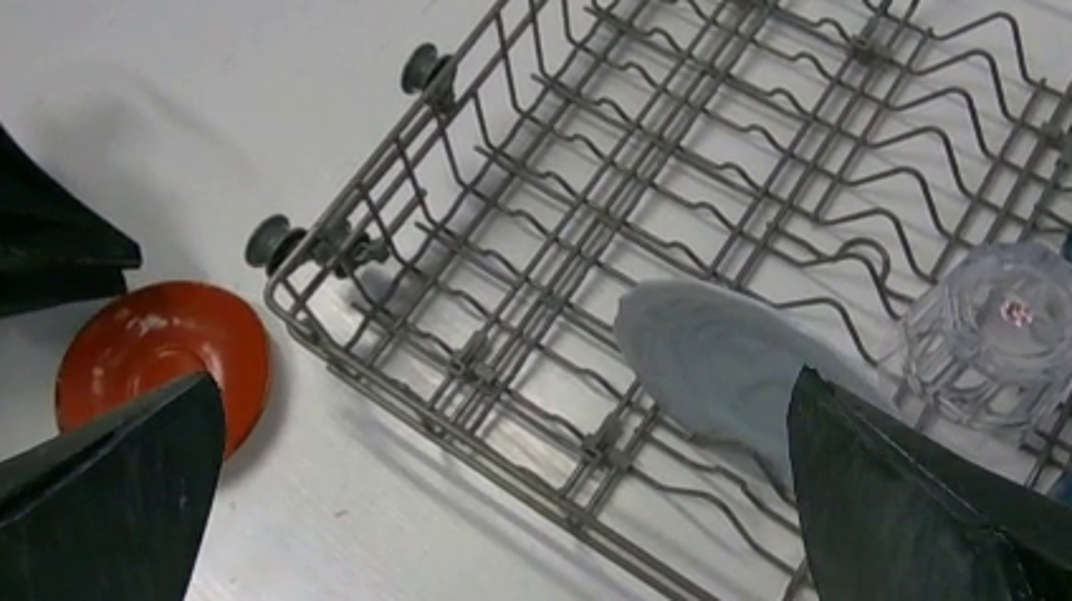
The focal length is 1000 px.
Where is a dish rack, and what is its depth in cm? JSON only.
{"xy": [822, 51], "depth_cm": 59.2}
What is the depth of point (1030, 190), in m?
0.543
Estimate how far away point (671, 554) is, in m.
0.484
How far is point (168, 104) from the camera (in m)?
0.630
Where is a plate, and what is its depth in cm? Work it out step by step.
Location: (175, 329)
Opposite edges: (70, 347), (270, 378)
Span in the image = √((270 − 70)² + (378 − 347)²) = 202 px
Physical span ≈ 11.5 cm
Distance = focal length × physical span ÷ span in the image = 1000 × 11.5 ÷ 202 = 56.9 cm
